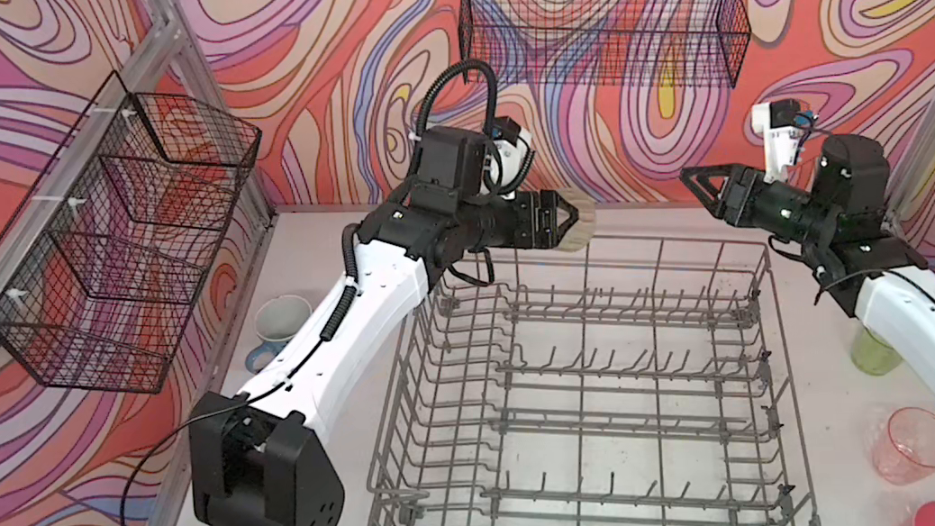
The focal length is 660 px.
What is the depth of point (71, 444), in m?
0.779
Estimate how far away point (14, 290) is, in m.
0.636
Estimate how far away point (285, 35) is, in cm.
101.4
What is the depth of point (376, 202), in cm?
126.6
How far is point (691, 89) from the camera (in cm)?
111.0
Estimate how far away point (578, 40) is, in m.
1.041
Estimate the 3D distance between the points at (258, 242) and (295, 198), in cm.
10.8
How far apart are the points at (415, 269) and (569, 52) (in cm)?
60.8
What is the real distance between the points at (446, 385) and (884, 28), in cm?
86.8
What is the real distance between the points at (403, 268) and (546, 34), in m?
0.623
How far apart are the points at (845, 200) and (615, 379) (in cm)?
43.6
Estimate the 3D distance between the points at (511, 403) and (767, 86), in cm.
67.4
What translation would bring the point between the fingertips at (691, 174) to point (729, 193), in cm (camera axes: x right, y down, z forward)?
2.5, 3.3, -8.1
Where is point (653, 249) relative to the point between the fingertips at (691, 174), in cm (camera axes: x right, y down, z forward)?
-2.1, 8.9, 16.8
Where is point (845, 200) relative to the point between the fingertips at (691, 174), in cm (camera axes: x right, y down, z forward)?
11.6, 5.0, -16.9
